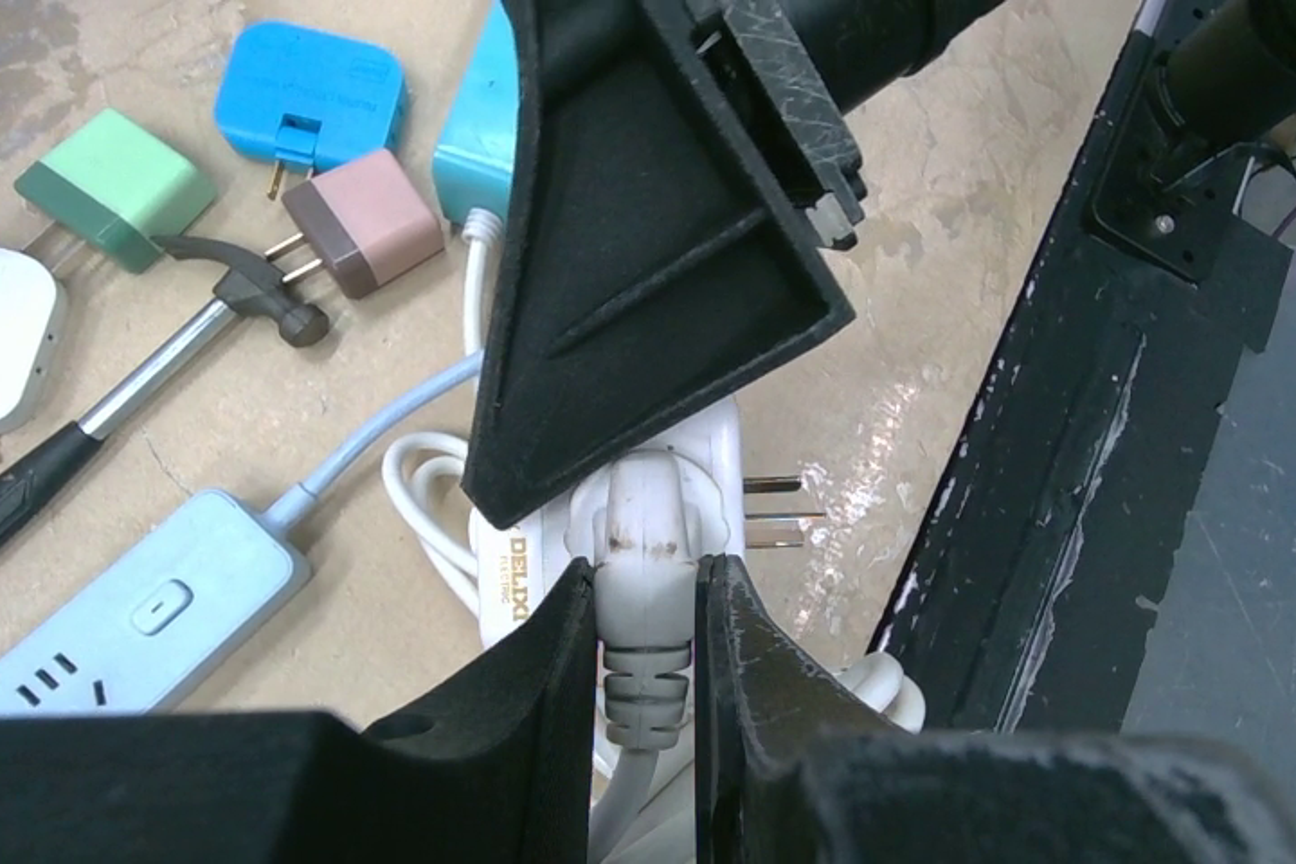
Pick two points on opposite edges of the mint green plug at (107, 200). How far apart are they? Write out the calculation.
Physical size ~ 4.4 cm
Edge pixels: (80, 235), (156, 137)
Size in pixels = sqrt((156 - 80)**2 + (235 - 137)**2) = 124 px
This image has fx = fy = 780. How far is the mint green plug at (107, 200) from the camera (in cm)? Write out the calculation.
Distance from the camera = focal length * physical size / size in pixels = 780 * 4.4 / 124 = 27.7 cm
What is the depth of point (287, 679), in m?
0.275
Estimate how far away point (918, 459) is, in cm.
34.1
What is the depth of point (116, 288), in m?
0.290
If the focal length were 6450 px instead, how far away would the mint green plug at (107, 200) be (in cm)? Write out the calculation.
Distance from the camera = focal length * physical size / size in pixels = 6450 * 4.4 / 124 = 228.9 cm
